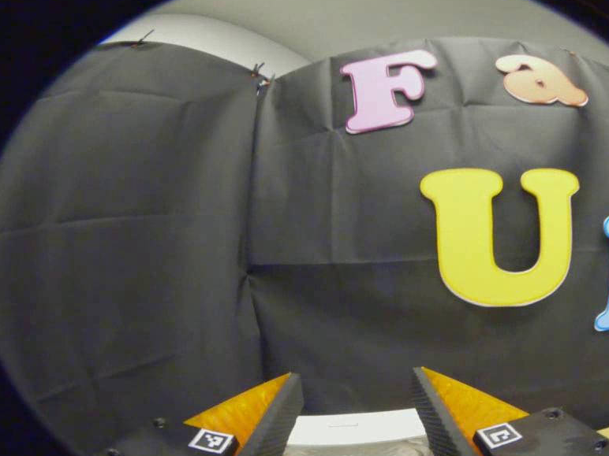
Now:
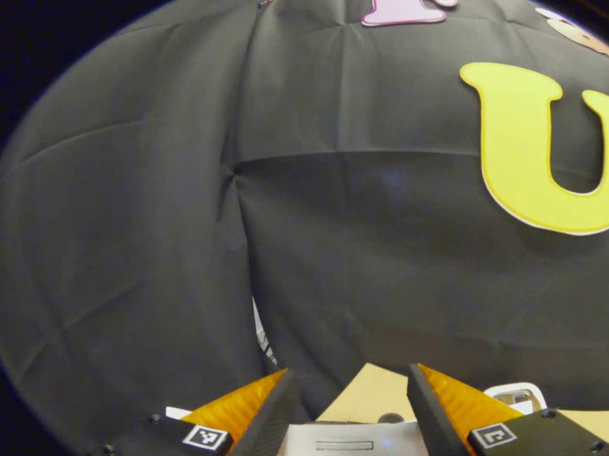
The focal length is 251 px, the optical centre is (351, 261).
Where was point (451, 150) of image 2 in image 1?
[417, 257]
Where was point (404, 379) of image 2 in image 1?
hidden
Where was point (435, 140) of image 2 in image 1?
[404, 250]
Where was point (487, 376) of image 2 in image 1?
hidden
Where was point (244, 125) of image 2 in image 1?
[255, 232]
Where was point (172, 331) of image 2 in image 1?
[192, 400]
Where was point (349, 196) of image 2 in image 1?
[343, 296]
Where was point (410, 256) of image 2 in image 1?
[393, 339]
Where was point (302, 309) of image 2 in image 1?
[307, 385]
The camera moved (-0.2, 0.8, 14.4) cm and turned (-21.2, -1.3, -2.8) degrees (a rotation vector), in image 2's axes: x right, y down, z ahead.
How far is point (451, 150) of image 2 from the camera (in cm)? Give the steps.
Match in image 1: (417, 257)
Lens distortion: too large to triangulate
Depth ~ 34.3 cm
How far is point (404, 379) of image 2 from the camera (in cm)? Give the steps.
Match in image 1: hidden, so can't triangulate
Depth ~ 57.9 cm
